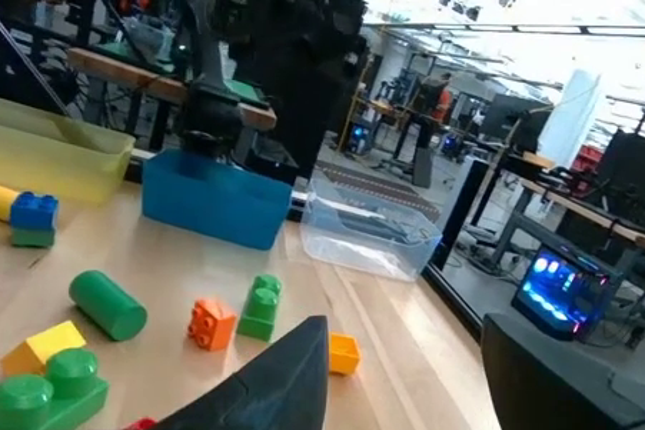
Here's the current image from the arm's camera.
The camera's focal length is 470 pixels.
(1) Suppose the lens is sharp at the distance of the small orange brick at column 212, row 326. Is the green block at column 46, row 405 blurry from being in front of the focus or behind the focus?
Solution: in front of the focus
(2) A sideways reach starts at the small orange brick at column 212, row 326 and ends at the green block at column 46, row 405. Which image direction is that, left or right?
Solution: left
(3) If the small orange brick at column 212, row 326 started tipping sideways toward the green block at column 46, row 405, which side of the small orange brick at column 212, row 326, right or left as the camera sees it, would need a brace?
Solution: left
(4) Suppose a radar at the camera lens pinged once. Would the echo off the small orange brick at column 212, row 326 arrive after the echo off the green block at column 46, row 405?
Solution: yes
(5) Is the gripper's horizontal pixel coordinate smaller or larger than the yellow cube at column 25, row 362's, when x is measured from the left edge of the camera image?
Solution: larger
